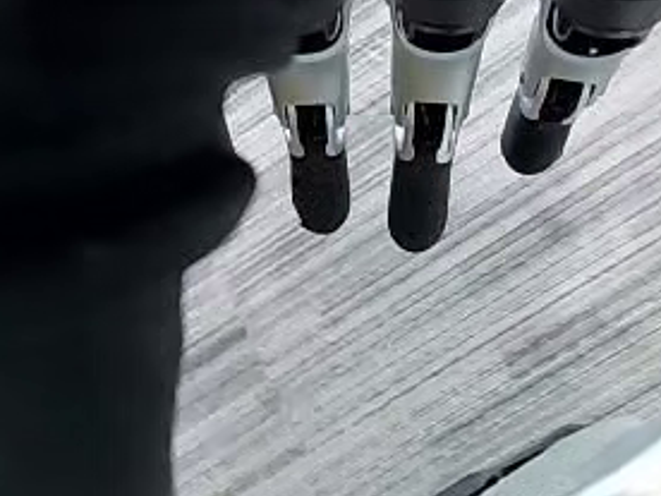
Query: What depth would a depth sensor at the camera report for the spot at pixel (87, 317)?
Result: It's roughly 0.053 metres from the lens.
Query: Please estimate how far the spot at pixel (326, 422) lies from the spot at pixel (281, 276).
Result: That's roughly 0.125 metres.
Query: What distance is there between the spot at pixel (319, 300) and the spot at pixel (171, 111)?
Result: Roughly 0.541 metres in a straight line.
